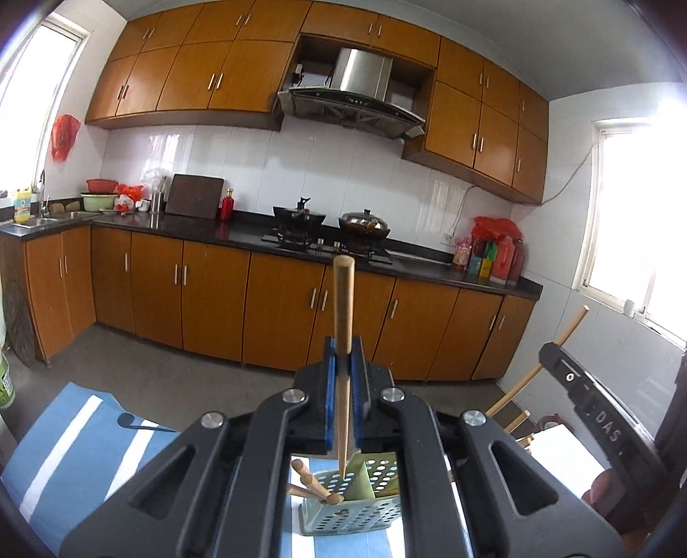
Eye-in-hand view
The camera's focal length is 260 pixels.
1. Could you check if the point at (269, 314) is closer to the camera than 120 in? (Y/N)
Y
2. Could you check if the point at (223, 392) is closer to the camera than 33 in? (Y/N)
N
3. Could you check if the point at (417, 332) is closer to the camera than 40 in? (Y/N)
N
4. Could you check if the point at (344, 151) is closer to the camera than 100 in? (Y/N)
Y
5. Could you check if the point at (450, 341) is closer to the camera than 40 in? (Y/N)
N
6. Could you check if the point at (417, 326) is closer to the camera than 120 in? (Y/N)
Y
